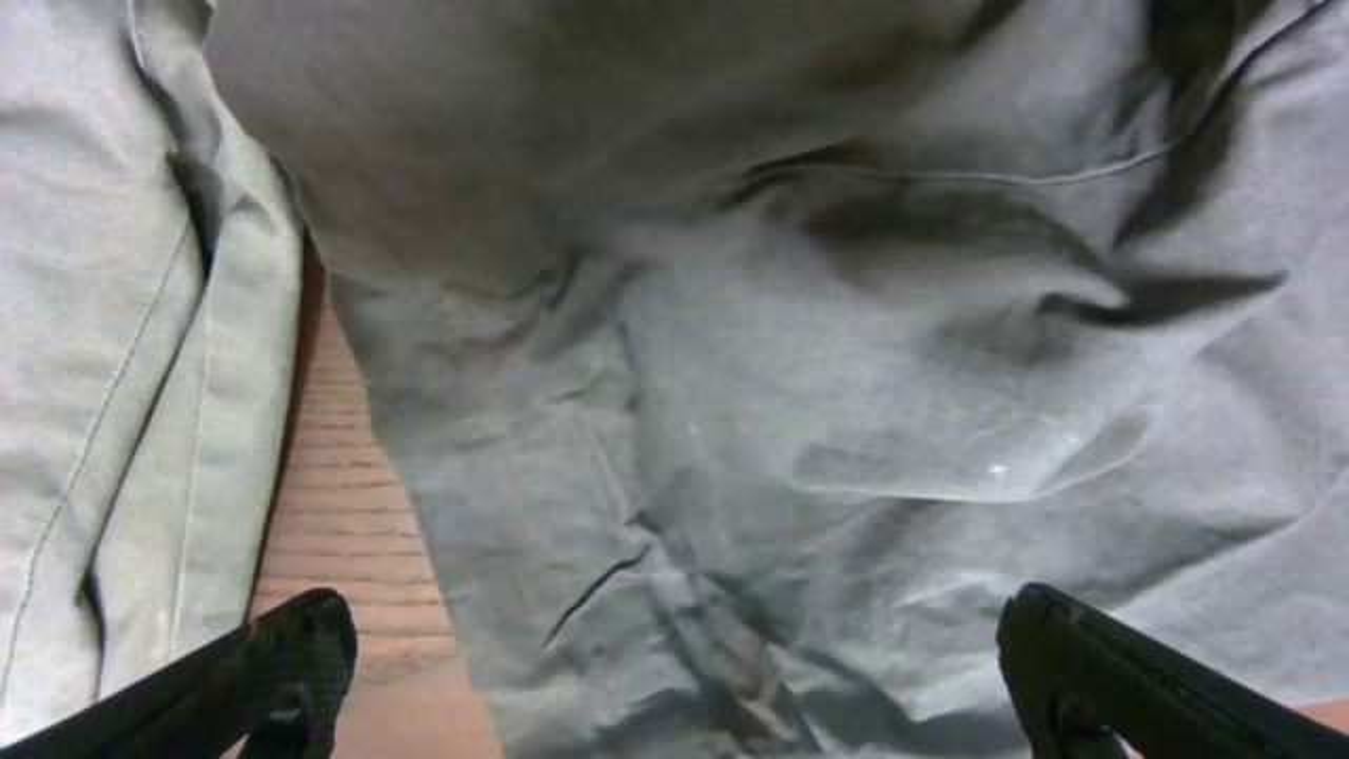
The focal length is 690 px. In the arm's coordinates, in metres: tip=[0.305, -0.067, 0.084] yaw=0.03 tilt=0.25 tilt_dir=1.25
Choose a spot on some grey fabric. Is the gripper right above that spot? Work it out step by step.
Grey fabric: at (148, 218)
Spot straight below the gripper: (647, 429)
Error right in the picture ≈ -0.104 m
Error up in the picture ≈ 0.054 m
Picture right, in the arm's axes = (cos(yaw), sin(yaw)) = (cos(0.03), sin(0.03)) = (1.000, 0.030)
Picture up, in the arm's axes = (-sin(yaw), cos(yaw)) = (-0.030, 1.000)
Move = error right * picture right + error up * picture up = -0.104 * (1.000, 0.030) + 0.054 * (-0.030, 1.000) = (-0.106, 0.051) m
New position = tip + move = (0.305, -0.067) + (-0.106, 0.051) = (0.199, -0.016) m
Length of the move = sqrt((-0.106)^2 + 0.051^2) = 0.118 m
Lined up (within 0.02 m)? 0.118 >= 0.02, so no
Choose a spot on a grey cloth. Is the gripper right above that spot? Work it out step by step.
Grey cloth: at (839, 285)
Spot straight below the gripper: (647, 429)
Error right in the picture ≈ 0.049 m
Error up in the picture ≈ 0.040 m
Picture right, in the arm's axes = (cos(yaw), sin(yaw)) = (cos(0.03), sin(0.03)) = (1.000, 0.030)
Picture up, in the arm's axes = (-sin(yaw), cos(yaw)) = (-0.030, 1.000)
Move = error right * picture right + error up * picture up = 0.049 * (1.000, 0.030) + 0.040 * (-0.030, 1.000) = (0.048, 0.041) m
New position = tip + move = (0.305, -0.067) + (0.048, 0.041) = (0.353, -0.026) m
Length of the move = sqrt(0.048^2 + 0.041^2) = 0.063 m
Lined up (within 0.02 m)? 0.063 >= 0.02, so no
